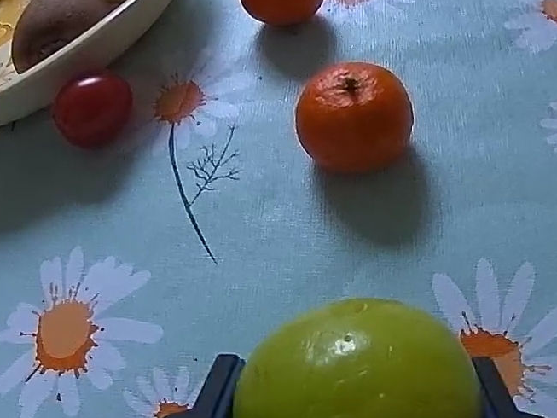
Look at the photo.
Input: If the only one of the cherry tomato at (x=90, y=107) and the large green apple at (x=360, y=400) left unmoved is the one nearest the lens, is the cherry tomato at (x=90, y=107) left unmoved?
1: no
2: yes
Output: 1: no
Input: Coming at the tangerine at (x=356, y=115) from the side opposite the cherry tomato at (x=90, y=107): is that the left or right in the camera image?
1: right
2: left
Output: 1: right
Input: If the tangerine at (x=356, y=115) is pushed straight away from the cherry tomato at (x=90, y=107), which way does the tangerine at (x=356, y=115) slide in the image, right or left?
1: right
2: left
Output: 1: right
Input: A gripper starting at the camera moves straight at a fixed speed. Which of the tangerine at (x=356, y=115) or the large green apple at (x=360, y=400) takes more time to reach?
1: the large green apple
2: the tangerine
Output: 2: the tangerine
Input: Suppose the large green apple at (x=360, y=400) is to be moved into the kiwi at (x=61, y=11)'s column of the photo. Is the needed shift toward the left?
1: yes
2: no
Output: 1: yes
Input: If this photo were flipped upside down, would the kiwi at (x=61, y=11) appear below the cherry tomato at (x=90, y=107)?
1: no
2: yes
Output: 2: yes
